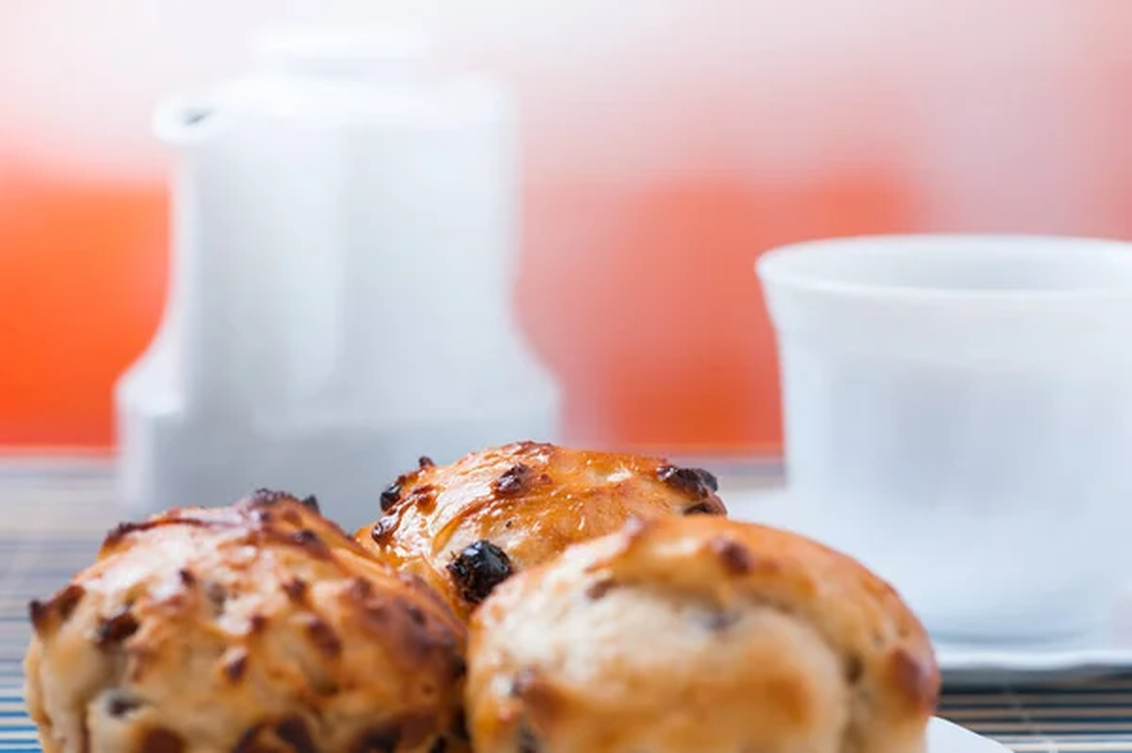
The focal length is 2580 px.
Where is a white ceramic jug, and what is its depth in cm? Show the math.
Position in the image: (332, 282)
Edges: (265, 485), (412, 36)
Apparent size = √((412 - 265)² + (485 - 36)²) = 472 px
Real size ≈ 15.0 cm
Distance from the camera = focal length × real size / apparent size = 2580 × 15.0 / 472 = 82.0 cm
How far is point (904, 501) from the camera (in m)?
0.674
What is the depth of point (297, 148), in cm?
81.1
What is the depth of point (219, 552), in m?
0.505
